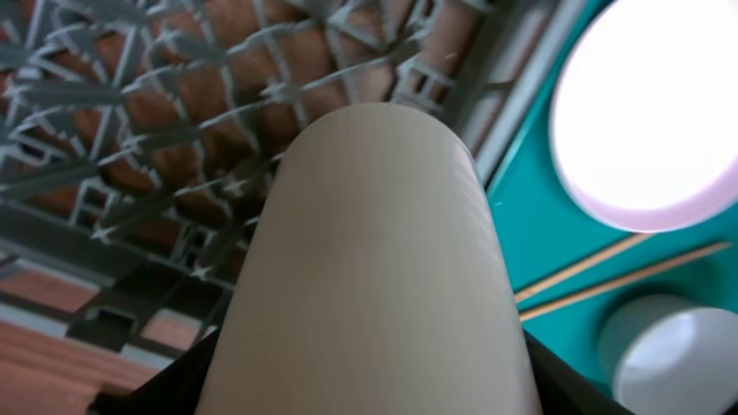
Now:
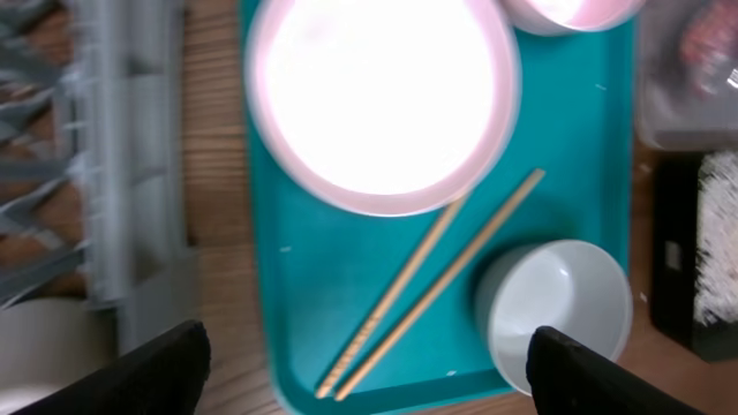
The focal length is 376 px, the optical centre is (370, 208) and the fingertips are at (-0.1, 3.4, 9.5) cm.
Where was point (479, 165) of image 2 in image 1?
[682, 218]
